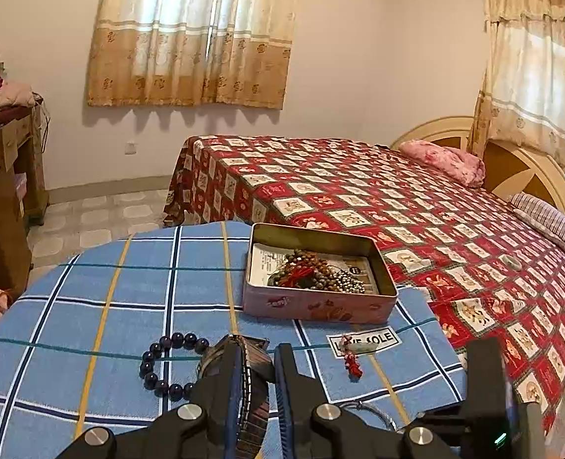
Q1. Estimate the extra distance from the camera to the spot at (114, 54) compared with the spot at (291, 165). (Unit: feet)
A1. 1.5

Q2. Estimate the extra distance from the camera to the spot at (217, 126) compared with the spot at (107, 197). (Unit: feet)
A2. 1.0

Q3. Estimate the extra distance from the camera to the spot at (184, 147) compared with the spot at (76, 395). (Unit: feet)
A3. 4.0

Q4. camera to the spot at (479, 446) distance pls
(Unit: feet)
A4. 0.4

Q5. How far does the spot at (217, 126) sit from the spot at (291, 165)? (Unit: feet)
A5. 4.6

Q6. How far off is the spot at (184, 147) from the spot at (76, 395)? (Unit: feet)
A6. 4.5

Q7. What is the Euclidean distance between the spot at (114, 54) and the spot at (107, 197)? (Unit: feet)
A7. 3.4

